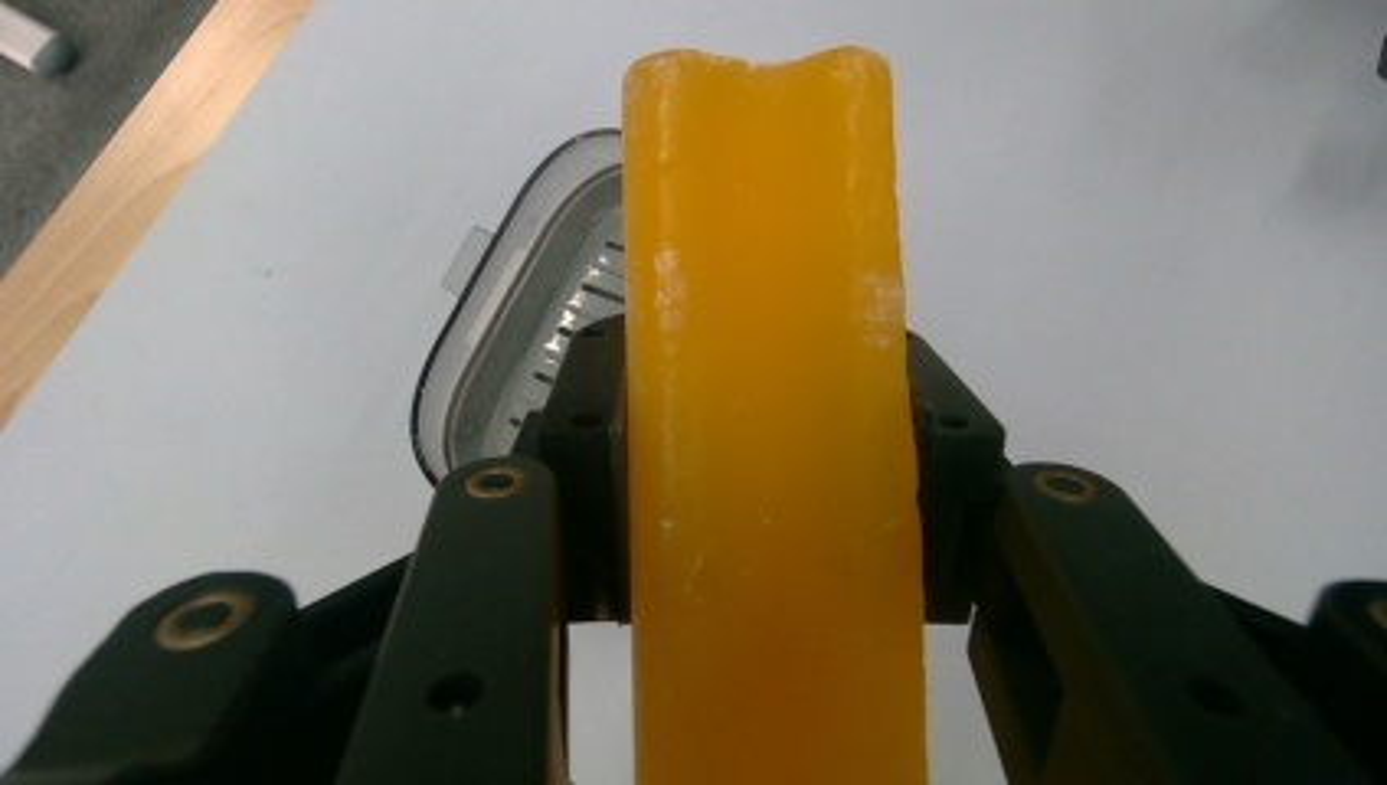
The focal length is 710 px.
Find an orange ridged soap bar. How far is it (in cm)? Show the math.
Location: (776, 596)
Endpoints: (631, 421), (909, 416)
Apparent span = sqrt((909 - 631)^2 + (421 - 416)^2) = 278 px
Real span: about 3.2 cm
Depth = focal length * real span / apparent span = 710 * 3.2 / 278 = 8.2 cm
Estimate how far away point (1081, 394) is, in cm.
24.2
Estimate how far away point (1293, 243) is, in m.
0.249
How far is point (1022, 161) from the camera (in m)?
0.260
